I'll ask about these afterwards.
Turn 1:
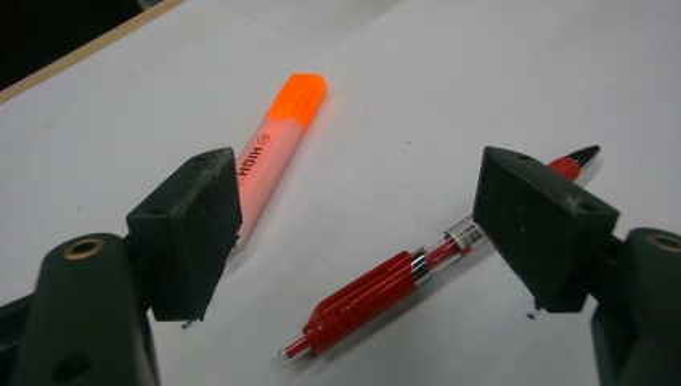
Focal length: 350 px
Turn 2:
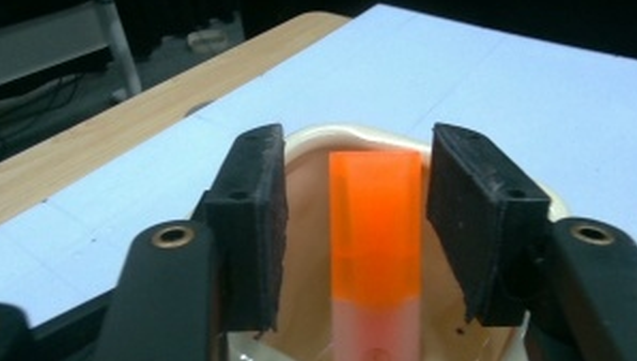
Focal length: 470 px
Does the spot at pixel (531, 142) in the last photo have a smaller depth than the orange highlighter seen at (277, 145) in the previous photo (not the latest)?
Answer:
No
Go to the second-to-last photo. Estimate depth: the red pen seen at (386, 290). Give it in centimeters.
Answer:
12.6 centimeters
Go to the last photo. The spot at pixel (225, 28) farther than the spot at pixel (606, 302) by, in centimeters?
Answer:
221.8 centimeters
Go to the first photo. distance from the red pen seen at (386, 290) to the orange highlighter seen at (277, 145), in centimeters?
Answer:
9.5 centimeters
